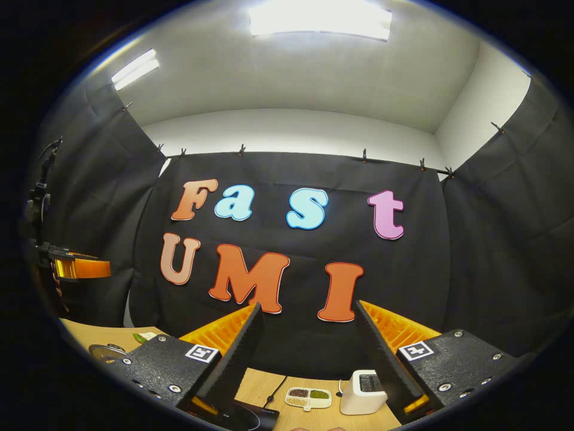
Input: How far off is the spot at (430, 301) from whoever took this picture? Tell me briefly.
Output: It's about 57.9 centimeters away.
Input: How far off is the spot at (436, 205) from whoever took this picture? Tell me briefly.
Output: It's about 74.0 centimeters away.
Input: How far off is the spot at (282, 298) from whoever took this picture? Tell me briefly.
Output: It's about 68.1 centimeters away.
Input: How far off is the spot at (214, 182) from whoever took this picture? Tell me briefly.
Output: It's about 97.4 centimeters away.
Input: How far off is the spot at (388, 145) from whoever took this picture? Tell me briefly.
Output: It's about 156.5 centimeters away.
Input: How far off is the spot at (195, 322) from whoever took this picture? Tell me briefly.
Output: It's about 70.3 centimeters away.
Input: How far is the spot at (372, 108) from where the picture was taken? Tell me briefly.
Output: 162.2 centimeters or so.
